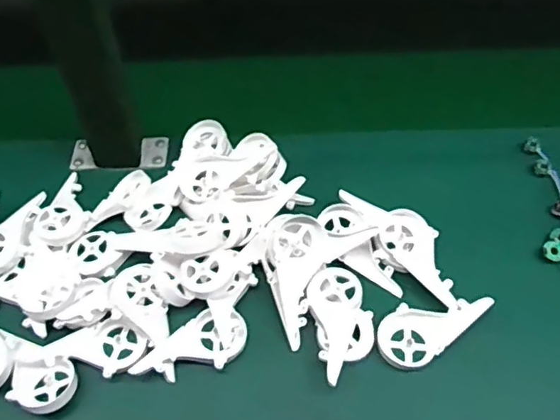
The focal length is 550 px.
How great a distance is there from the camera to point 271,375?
0.436m

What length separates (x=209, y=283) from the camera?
457mm

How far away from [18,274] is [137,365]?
0.140 m

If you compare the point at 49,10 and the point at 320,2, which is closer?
the point at 49,10

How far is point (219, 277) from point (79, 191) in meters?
0.183

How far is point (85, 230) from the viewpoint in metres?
0.497

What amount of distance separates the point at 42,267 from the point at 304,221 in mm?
232

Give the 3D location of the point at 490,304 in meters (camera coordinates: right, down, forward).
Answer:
(0.165, 0.074, 0.453)

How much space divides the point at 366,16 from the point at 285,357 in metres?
1.136

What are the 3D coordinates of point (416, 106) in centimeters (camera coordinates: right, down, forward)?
(20.6, -15.7, 84.2)

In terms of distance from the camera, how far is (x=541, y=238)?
507 millimetres

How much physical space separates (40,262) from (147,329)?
122 mm

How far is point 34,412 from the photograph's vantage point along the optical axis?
1.337 ft

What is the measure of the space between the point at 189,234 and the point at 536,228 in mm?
310

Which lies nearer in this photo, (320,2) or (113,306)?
(113,306)

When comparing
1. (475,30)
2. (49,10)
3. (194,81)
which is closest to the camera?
(49,10)

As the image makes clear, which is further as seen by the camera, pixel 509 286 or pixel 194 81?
pixel 194 81

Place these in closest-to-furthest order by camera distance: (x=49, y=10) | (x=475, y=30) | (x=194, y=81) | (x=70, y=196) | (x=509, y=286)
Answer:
(x=49, y=10), (x=509, y=286), (x=70, y=196), (x=194, y=81), (x=475, y=30)

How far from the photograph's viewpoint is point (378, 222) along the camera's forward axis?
19.58 inches

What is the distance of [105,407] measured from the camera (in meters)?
0.419

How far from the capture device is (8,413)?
407 mm

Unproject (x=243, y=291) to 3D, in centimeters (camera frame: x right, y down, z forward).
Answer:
(-3.2, 6.8, 47.0)

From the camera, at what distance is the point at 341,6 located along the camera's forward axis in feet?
4.541
